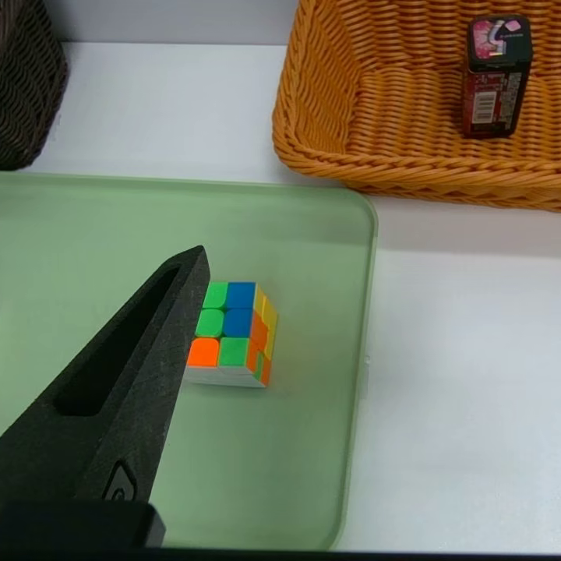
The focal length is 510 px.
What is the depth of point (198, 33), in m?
0.485
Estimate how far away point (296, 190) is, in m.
0.406
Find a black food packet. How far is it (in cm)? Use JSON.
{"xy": [496, 77], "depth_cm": 34.2}
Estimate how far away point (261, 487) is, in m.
0.327
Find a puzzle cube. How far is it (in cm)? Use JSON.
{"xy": [234, 331], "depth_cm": 31.0}
